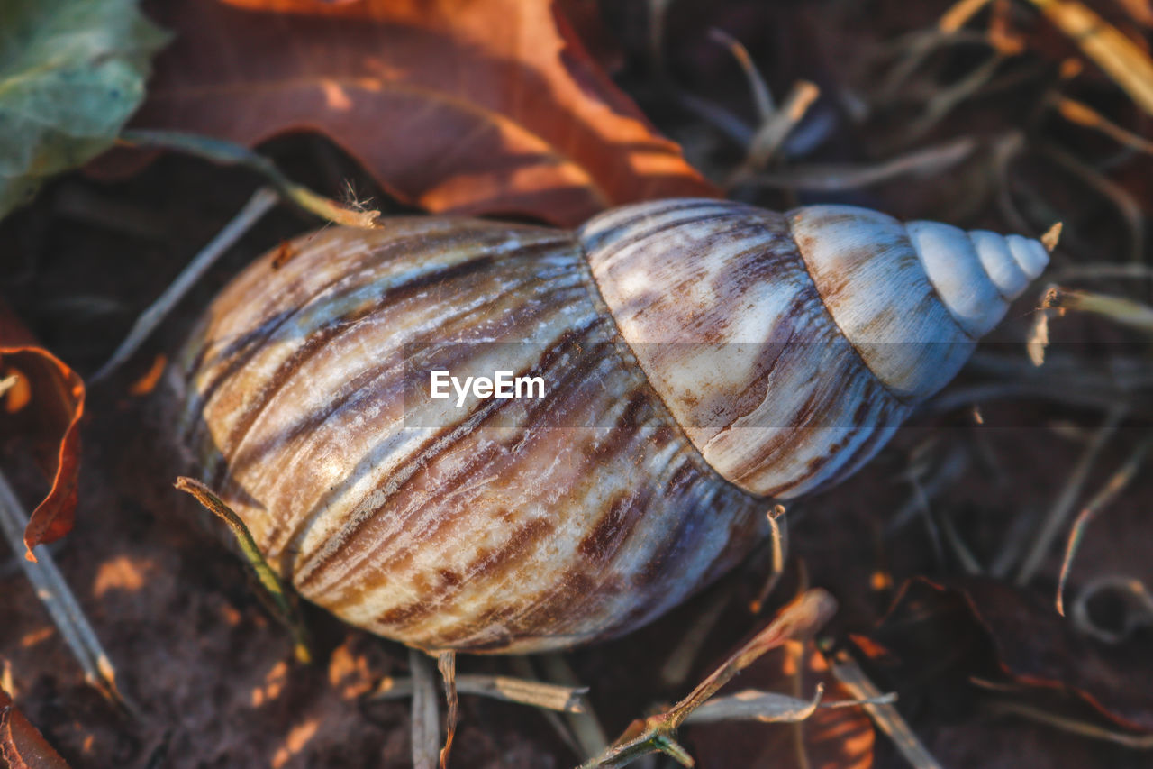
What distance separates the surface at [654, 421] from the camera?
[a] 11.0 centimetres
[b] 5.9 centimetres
[a]
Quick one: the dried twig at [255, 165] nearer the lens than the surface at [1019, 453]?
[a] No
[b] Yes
[b]
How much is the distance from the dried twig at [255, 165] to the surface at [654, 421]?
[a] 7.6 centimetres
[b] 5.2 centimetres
[b]
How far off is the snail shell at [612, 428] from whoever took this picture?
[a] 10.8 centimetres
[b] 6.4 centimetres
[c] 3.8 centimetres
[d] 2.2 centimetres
[a]
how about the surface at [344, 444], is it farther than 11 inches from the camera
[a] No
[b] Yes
[a]
